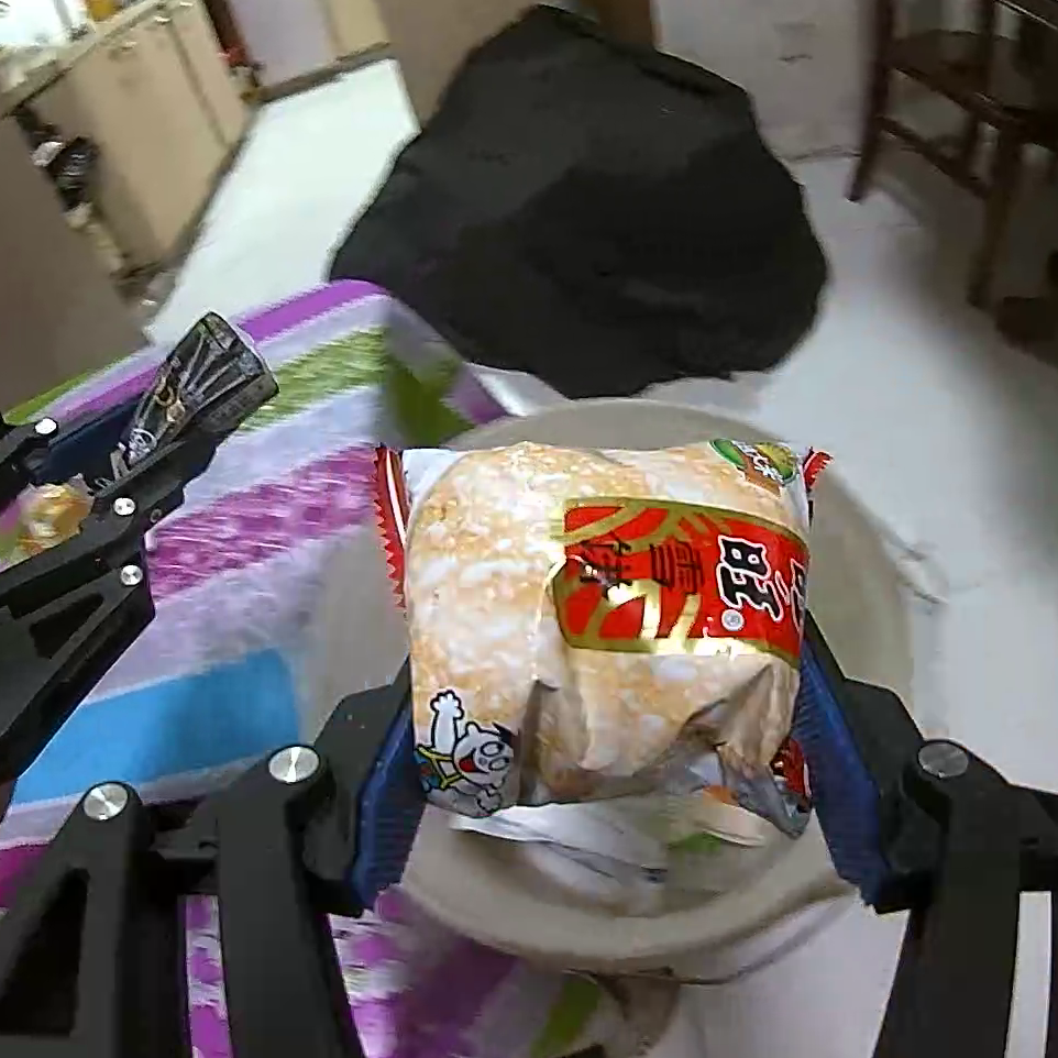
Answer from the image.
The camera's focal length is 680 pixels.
Tell me how wide the red label at column 654, row 574 is. Answer: Approx. 22 millimetres
What distance separates the red label at column 654, row 574 from the cloth at column 208, row 693? Answer: Approx. 329 millimetres
